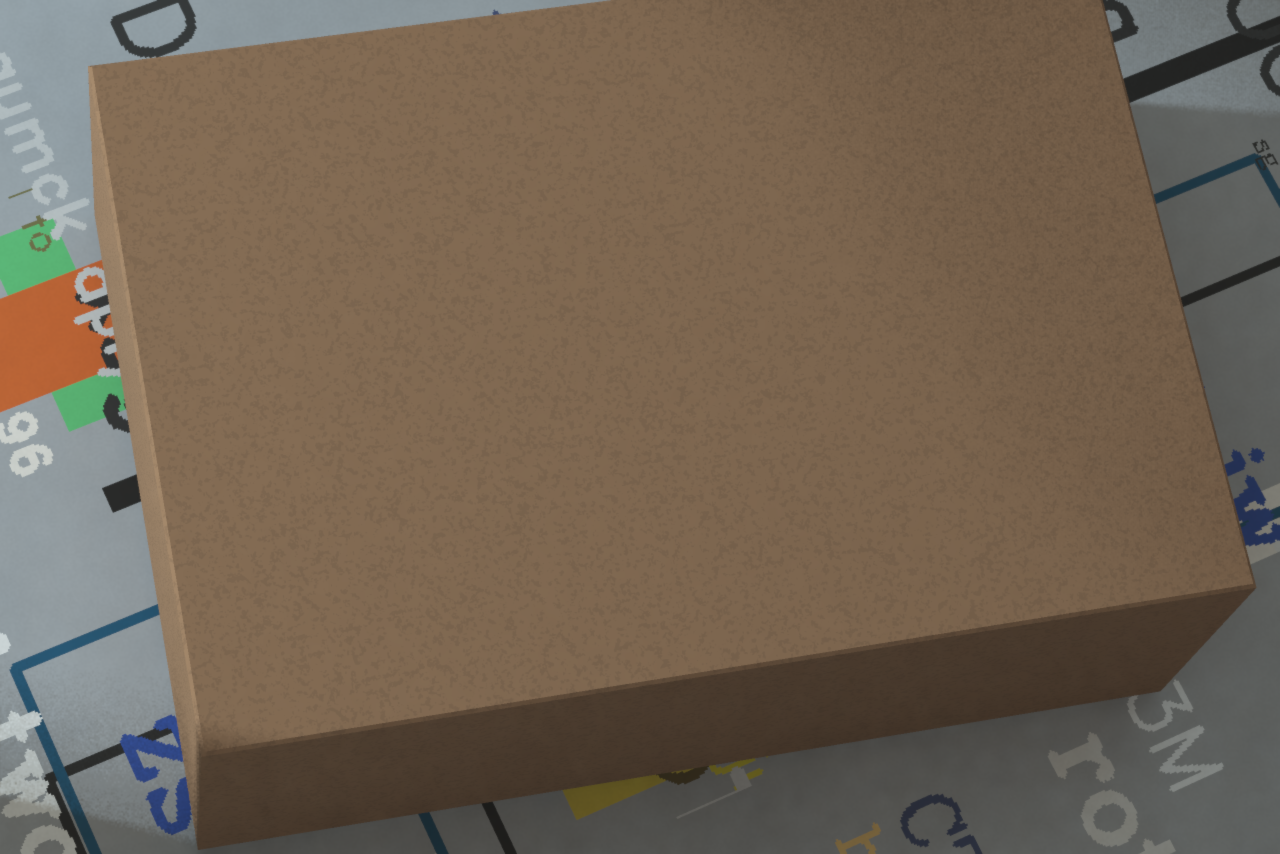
depth of the box at (646, 393)
(in mm) Format: JSON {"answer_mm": 807}
So how far away from us is the point at (762, 485) in this picture in mm? Format: JSON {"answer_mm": 803}
Quick one: depth of the point at (1023, 542) in mm? Format: JSON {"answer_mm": 806}
What is the depth value of the point at (301, 664) in mm? Format: JSON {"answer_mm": 776}
Can you tell how far the point at (656, 607) is from the camera in mm? Format: JSON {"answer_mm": 790}
Give me the range from the camera to the point at (145, 282). (in mm) Format: JSON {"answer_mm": 801}
